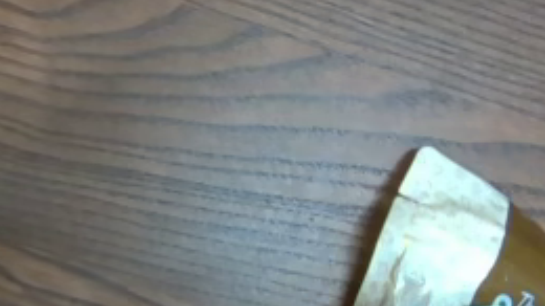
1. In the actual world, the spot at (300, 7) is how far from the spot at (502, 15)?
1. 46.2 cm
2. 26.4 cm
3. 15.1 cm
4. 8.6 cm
4.
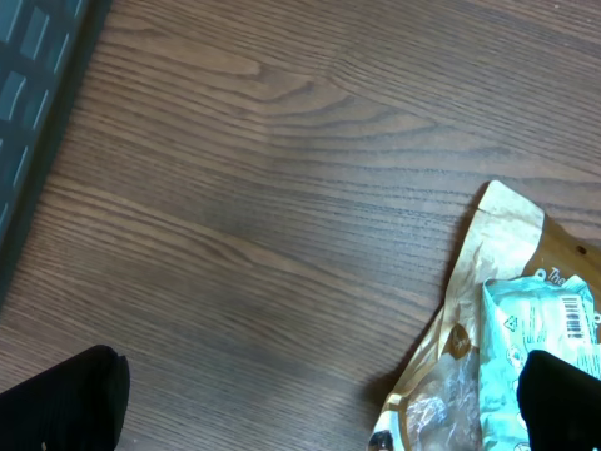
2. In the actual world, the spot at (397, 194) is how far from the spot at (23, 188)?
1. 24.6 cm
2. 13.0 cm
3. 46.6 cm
1.
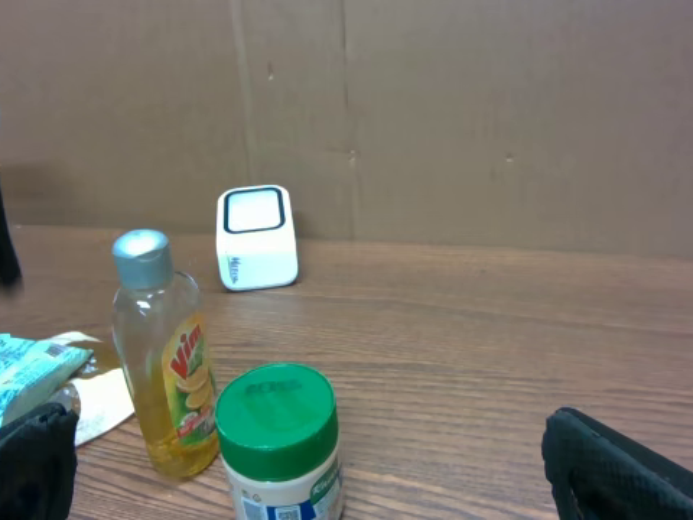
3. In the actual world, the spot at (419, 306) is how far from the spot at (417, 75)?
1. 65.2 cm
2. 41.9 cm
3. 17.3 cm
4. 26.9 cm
4.
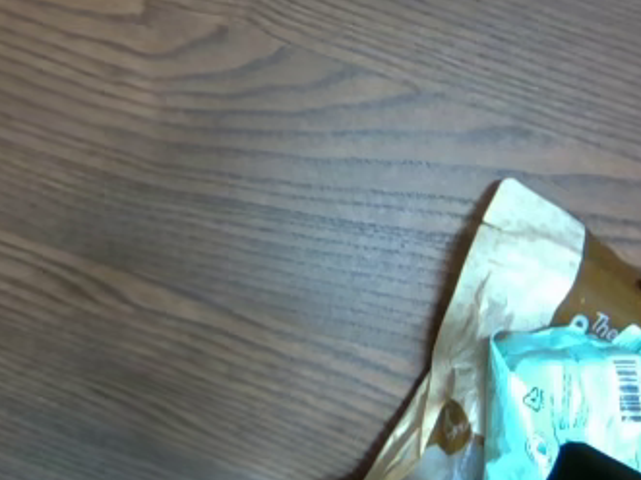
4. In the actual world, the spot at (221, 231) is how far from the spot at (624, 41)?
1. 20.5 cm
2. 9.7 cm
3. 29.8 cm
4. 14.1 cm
1.
